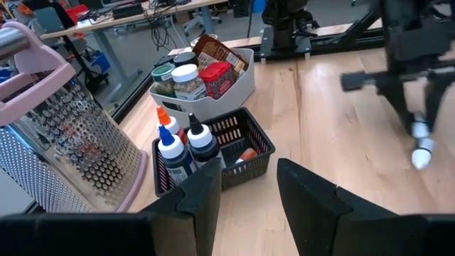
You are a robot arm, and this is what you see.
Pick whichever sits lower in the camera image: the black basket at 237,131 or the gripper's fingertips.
the gripper's fingertips
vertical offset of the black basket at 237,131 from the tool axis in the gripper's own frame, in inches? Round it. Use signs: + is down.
3
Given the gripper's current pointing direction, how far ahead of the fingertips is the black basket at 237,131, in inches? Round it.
10
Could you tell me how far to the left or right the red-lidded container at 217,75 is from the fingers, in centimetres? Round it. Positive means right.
-3
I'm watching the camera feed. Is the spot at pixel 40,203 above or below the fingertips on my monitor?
below
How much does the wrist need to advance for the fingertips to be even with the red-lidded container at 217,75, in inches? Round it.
13
